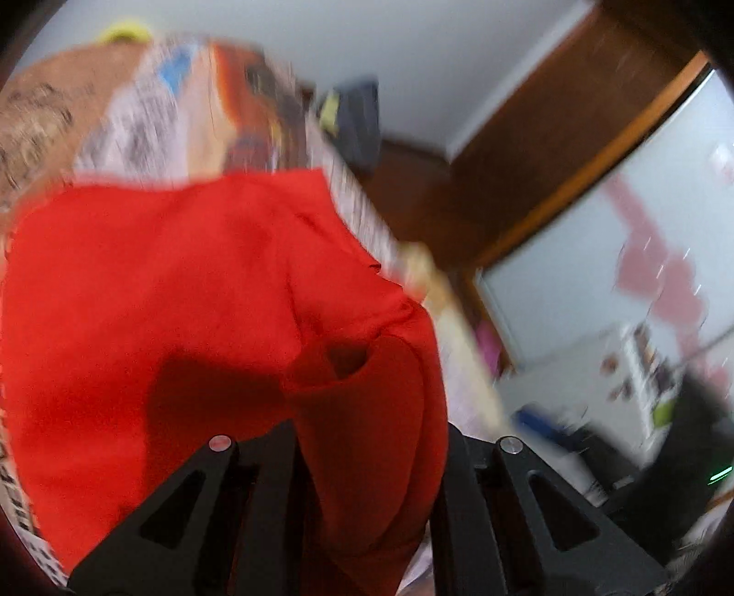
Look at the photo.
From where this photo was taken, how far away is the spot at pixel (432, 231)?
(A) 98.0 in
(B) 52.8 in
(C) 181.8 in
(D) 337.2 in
(B) 52.8 in
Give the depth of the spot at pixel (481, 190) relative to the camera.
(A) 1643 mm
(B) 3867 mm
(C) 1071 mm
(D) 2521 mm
(A) 1643 mm
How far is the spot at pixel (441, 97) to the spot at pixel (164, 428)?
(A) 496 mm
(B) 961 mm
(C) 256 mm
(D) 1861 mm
(D) 1861 mm
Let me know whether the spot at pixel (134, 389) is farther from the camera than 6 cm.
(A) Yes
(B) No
(A) Yes
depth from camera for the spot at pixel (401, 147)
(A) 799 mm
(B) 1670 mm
(B) 1670 mm
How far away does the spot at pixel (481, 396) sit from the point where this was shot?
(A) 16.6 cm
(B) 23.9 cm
(B) 23.9 cm
